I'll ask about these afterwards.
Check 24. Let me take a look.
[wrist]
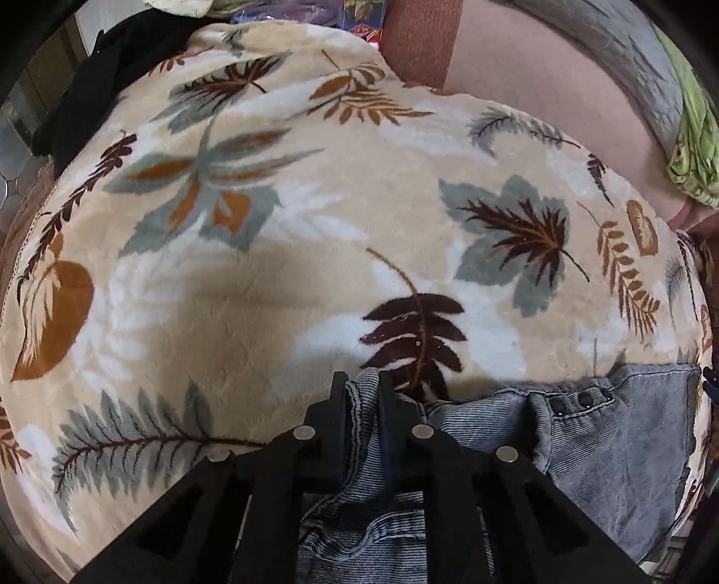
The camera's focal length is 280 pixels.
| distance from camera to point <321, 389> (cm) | 14 |
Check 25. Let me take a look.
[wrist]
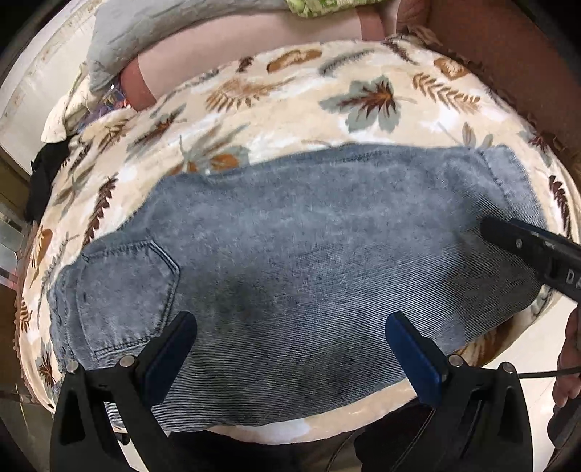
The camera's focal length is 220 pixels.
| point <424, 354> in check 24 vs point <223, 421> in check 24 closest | point <223, 421> in check 24 |
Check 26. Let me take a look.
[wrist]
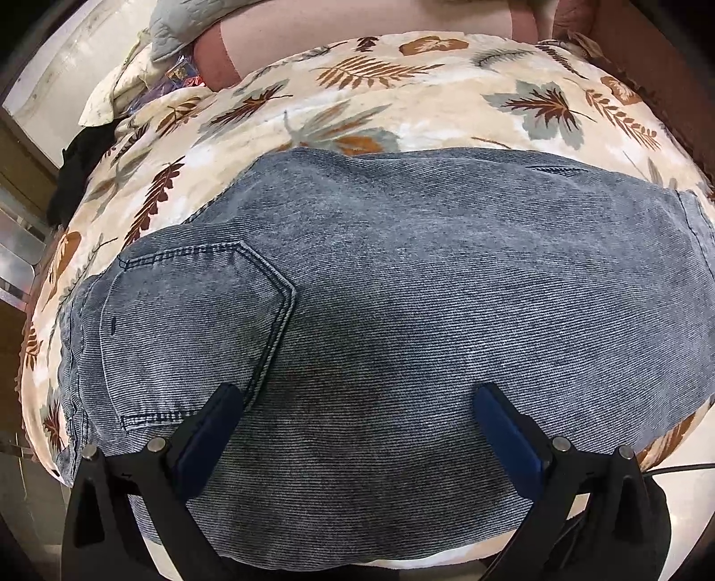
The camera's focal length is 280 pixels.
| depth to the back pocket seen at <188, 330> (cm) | 13 |
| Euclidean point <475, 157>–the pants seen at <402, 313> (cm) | 13 |
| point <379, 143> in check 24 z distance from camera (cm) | 20 |
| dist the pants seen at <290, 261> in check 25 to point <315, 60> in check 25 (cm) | 46 |
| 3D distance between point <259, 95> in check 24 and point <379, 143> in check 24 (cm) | 12 |
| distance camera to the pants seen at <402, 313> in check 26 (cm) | 12 |
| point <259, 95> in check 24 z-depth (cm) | 18 |
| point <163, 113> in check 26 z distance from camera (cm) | 36 |
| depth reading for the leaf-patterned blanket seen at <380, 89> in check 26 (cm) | 24 |
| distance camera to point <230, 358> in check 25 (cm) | 14 |
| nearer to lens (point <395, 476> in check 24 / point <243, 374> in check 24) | point <395, 476> in check 24 |
